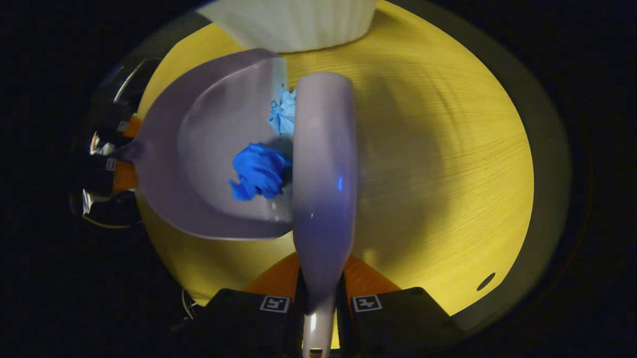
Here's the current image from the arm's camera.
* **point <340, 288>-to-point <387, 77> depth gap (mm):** 42
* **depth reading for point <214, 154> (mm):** 154
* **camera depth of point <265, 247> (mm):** 152
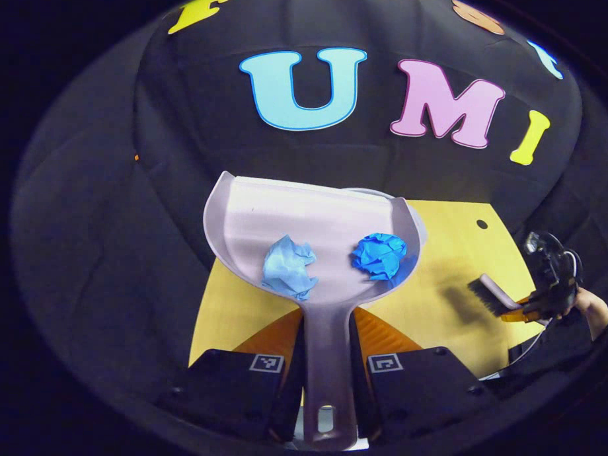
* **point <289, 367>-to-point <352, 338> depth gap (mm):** 25
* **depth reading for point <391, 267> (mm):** 151
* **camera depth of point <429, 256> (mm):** 503
